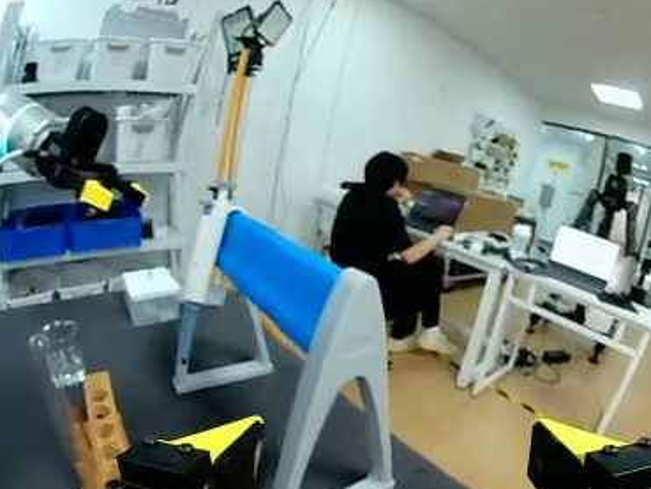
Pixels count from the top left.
**Question:** Is the point at (x=441, y=433) nearer to the point the photo was taken from than the point at (x=164, y=433)?
**Answer:** no

**Question:** Work out how far the point at (x=129, y=71) is from the camera's viewpoint. I need it in meters. Roughly is fine.
**Answer:** 1.6m

**Question:** I want to know how far the point at (x=477, y=223) is from the point at (x=129, y=71). I need it in meters. Roughly is fine.
**Answer:** 2.9m

**Question:** Measure the straight-line distance from the point at (x=413, y=325) to the point at (x=164, y=433). I need it in meters. Roughly is fine.
**Answer:** 1.9m

**Question:** closer one? the point at (x=413, y=325) / the point at (x=283, y=75)
**Answer:** the point at (x=413, y=325)

**Question:** What's the camera's distance to the point at (x=600, y=403), in meters? Roughly is fine.
**Answer:** 1.7m

